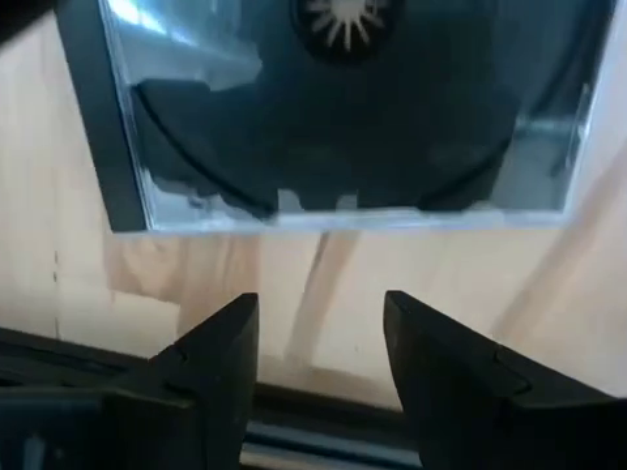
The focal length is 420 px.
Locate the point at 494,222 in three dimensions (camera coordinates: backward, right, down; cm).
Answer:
(-15.3, 6.3, -0.4)

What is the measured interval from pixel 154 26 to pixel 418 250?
0.114 meters

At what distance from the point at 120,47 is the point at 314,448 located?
0.174m

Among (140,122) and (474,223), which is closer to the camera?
(140,122)

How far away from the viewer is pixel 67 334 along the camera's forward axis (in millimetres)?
173

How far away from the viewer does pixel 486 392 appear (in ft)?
0.205

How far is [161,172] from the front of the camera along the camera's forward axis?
0.139 metres

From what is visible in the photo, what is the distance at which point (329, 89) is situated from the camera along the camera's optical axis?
0.129m

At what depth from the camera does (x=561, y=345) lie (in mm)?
182

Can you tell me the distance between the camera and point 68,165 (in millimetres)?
138

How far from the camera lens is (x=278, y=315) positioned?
0.172 m

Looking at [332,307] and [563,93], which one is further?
[332,307]

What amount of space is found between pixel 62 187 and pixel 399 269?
0.412ft

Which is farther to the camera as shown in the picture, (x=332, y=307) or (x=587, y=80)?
(x=332, y=307)

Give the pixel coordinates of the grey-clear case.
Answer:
[342, 118]

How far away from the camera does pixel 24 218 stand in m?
0.147

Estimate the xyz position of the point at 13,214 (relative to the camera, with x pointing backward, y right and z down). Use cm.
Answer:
(-14.6, -10.9, -0.7)

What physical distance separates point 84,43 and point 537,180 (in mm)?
149
